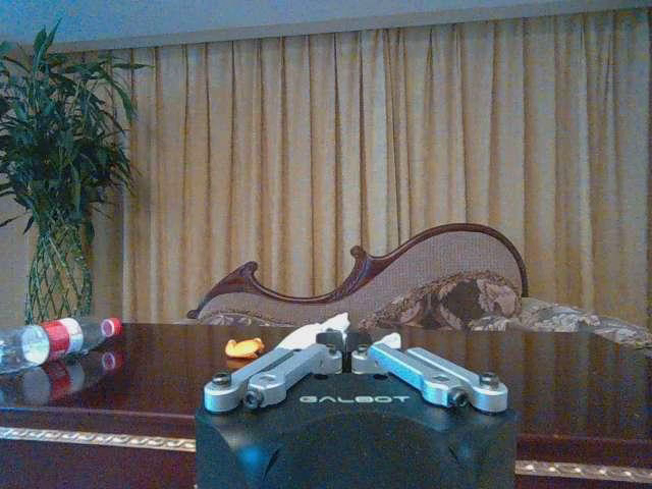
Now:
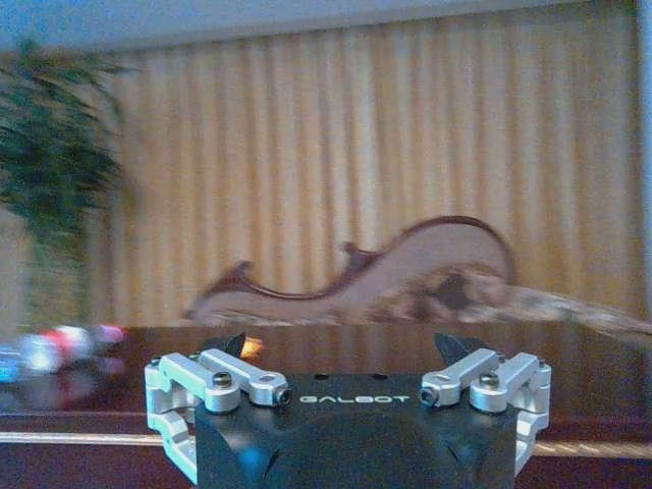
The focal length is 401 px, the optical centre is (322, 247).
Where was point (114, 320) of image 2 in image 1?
[118, 317]
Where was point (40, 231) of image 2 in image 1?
[46, 224]
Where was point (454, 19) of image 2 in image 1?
[472, 25]
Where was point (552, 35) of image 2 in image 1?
[572, 43]
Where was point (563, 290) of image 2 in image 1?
[578, 303]
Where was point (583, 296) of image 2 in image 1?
[598, 310]
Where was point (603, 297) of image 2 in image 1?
[618, 314]
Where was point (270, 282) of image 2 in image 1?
[275, 284]
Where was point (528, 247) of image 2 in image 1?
[540, 258]
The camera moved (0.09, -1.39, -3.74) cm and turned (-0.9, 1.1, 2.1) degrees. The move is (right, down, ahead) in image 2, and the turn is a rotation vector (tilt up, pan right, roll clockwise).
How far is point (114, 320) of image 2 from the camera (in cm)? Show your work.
Same point in image 1: (118, 317)
Lens distortion: small
Corrected for the turn = (118, 317) rotated by (0.9, -1.1, -2.1) degrees = (111, 319)
Parallax in x = 111 - 114 = -3 px, too small to triangulate
Depth ~ 272.2 cm
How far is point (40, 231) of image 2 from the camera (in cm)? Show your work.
Same point in image 1: (46, 224)
Lens distortion: small
Corrected for the turn = (46, 224) rotated by (0.9, -1.1, -2.1) degrees = (33, 228)
Parallax in x = 33 - 40 = -7 px, too small to triangulate
Depth ~ 208.0 cm
